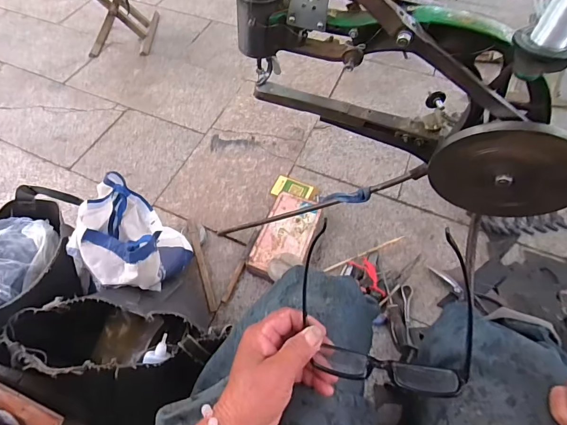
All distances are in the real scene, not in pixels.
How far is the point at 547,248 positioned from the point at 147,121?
3.477ft

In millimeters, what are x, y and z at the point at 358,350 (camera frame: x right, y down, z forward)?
(73, 139, 402)

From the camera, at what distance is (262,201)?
38.30 inches

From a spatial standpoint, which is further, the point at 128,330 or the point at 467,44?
the point at 128,330

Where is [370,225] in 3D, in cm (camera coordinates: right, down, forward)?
(20.5, 2.9, 94.9)

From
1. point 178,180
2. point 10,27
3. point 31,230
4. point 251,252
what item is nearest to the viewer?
point 31,230

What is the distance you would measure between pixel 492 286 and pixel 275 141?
2.040ft

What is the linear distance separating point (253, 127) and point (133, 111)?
1.259 ft

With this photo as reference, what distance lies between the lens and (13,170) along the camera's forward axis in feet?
3.046

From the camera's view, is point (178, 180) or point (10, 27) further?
point (10, 27)

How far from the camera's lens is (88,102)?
109.0 cm

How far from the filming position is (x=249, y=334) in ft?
1.140

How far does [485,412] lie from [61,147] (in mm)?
1087

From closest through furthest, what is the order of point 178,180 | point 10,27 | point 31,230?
1. point 31,230
2. point 178,180
3. point 10,27

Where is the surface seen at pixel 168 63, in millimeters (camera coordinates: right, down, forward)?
(-405, -520, 1213)

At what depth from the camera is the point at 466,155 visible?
501mm

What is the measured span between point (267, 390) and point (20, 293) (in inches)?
19.16

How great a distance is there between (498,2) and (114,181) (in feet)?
5.162

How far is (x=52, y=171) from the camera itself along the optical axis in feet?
3.091

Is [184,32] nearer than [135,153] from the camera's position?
No

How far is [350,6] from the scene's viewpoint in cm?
42.6

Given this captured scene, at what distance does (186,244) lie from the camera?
0.829 metres

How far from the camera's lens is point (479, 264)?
2.920 feet
